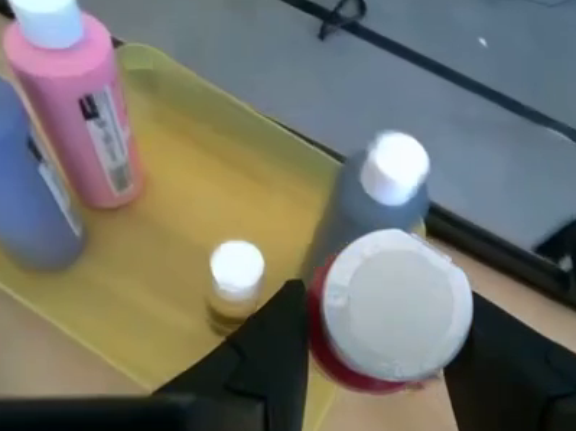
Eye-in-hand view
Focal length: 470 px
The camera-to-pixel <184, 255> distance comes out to 0.349m.
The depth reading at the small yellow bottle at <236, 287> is 0.239m.
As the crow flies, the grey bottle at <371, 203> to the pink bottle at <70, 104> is 0.166m.
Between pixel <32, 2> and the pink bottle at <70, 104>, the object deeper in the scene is the pink bottle at <70, 104>.
